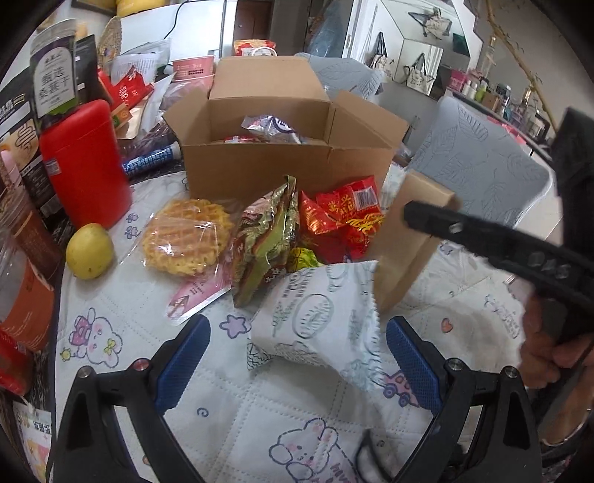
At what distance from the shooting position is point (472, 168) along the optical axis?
0.49 meters

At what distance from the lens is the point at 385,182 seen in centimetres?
34.2

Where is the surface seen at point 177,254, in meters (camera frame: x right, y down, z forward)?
(-0.101, 0.002, 0.175)

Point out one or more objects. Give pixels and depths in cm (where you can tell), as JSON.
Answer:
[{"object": "green-gold packet", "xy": [264, 242], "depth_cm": 14.3}, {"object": "yellow fruit", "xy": [90, 251]}]

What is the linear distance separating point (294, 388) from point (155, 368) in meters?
0.11

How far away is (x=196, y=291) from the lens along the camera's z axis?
0.18 meters

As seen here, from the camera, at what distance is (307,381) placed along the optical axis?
0.486ft

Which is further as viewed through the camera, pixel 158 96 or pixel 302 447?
pixel 158 96

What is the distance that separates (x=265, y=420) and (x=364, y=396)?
75mm

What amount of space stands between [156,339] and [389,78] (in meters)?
2.46

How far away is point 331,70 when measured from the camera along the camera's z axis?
2.002ft

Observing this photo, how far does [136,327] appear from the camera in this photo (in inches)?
5.90

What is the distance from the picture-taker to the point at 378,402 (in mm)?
139

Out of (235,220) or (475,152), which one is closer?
(235,220)

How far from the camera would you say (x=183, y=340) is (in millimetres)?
84

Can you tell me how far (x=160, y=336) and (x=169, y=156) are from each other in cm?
28.9

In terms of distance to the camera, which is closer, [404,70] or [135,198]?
[135,198]

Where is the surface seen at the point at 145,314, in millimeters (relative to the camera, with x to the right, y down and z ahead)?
(-129, 54, 159)
